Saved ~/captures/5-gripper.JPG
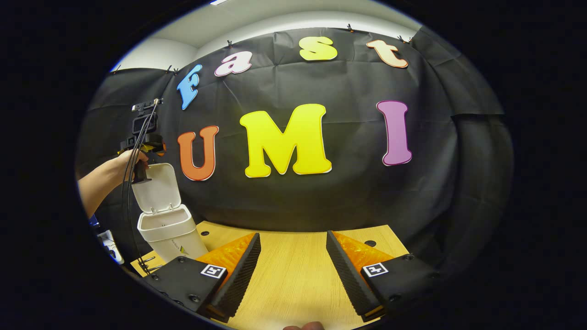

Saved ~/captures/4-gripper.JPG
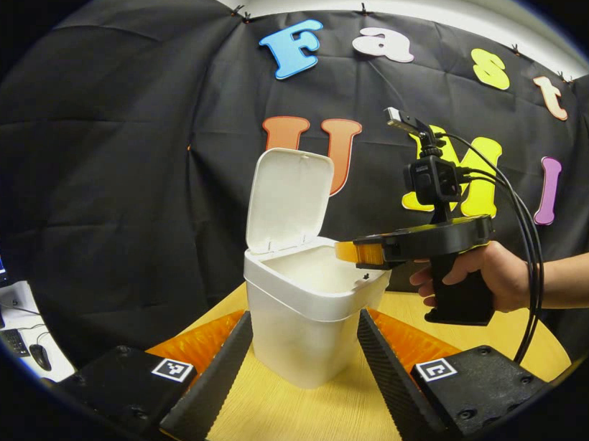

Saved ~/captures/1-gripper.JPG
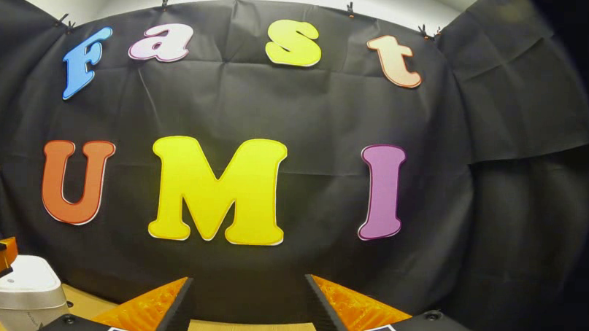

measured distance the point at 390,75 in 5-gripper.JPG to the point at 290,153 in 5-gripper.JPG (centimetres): 66.2
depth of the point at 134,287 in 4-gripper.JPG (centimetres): 61.0
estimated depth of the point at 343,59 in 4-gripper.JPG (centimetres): 60.6
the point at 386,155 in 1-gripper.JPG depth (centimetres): 66.7
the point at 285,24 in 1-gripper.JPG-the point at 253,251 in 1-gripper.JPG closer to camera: point at 253,251 in 1-gripper.JPG
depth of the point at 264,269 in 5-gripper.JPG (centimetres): 41.3
